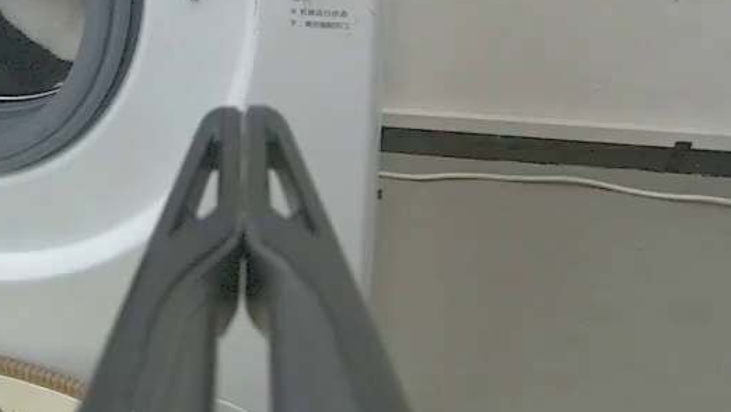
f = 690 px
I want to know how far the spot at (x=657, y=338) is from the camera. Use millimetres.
802 millimetres.

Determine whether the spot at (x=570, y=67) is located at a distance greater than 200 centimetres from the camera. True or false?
False.

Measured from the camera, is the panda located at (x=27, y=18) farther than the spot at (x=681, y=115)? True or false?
False.

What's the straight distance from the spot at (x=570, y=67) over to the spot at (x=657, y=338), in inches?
13.2 inches.

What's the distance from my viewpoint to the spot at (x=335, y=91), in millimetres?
357 millimetres.

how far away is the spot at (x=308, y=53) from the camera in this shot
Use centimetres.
34.4 centimetres.

